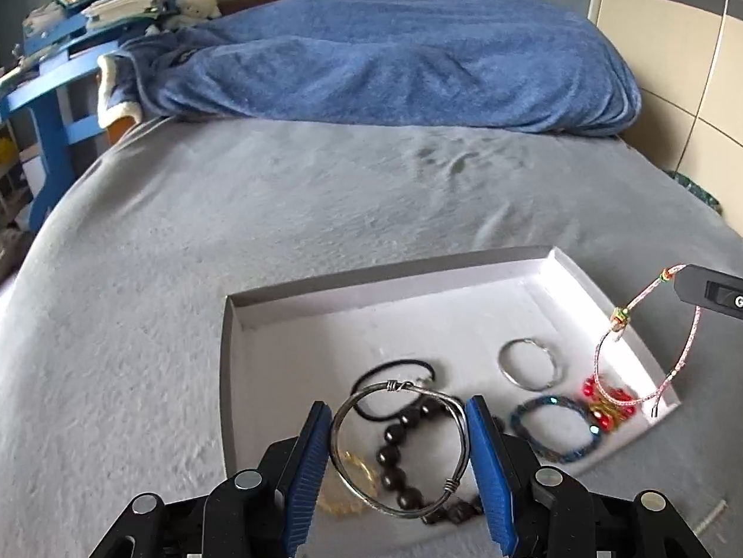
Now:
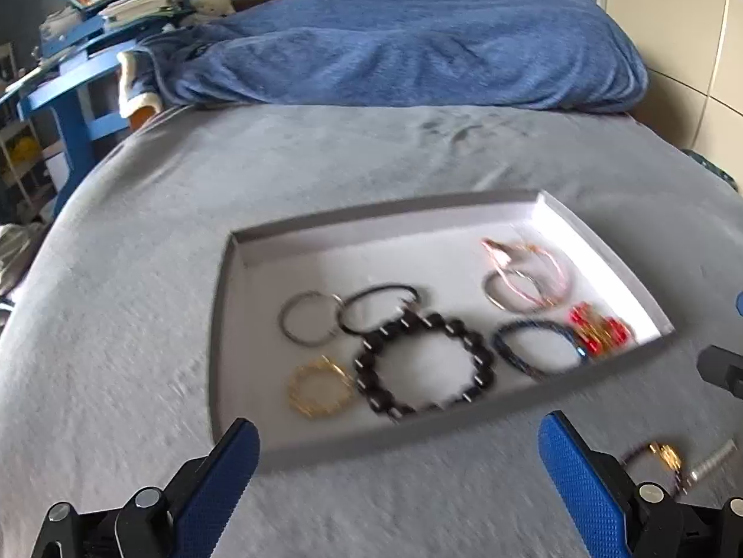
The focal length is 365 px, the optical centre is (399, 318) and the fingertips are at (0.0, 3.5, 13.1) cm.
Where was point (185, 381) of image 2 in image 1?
[193, 469]
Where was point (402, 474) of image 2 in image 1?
out of view
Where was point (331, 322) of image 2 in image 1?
[347, 406]
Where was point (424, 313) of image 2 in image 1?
[442, 395]
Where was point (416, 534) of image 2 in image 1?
out of view
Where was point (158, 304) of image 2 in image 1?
[150, 370]
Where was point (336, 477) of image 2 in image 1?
out of view
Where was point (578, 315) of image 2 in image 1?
[590, 388]
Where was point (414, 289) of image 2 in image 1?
[429, 364]
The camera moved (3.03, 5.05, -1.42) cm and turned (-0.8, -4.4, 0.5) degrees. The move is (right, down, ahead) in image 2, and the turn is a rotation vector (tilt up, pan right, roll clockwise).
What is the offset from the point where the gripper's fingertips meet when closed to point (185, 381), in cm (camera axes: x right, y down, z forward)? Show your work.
In image 1: (193, 469)
Lens distortion: too large to triangulate
Depth: about 21.0 cm
Right of the camera: about -14.2 cm
Down from the camera: about 4.2 cm
Offset = (right, down, depth) - fingertips = (-14.2, 4.2, 21.0) - (0.0, 3.5, 13.1) = (-14.2, 0.7, 7.9) cm
Is that point where the fingertips would close? no
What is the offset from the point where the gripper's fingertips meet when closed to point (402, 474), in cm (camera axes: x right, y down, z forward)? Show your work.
In image 1: out of view, so can't triangulate
Depth: about 17.8 cm
Right of the camera: about 0.1 cm
Down from the camera: about 8.1 cm
Offset = (right, down, depth) - fingertips = (0.1, 8.1, 17.8) - (0.0, 3.5, 13.1) = (0.1, 4.6, 4.7) cm
Is that point where the fingertips would close? no
